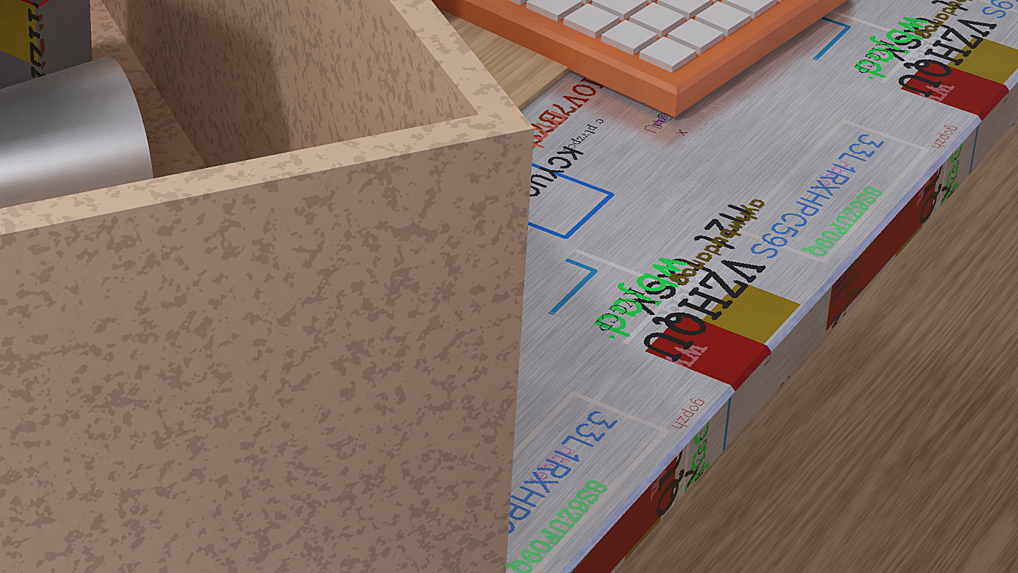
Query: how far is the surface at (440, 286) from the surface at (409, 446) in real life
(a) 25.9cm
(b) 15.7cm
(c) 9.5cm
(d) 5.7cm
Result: d
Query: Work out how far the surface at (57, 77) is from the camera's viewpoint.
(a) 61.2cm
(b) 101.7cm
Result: b
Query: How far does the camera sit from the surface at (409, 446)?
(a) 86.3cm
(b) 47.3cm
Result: a
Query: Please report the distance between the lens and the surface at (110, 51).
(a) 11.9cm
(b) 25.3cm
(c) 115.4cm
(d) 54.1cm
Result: c
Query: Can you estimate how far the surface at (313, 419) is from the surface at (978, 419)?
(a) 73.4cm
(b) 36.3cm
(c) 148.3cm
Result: c
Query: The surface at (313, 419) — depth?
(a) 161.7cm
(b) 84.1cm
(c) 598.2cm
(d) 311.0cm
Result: b
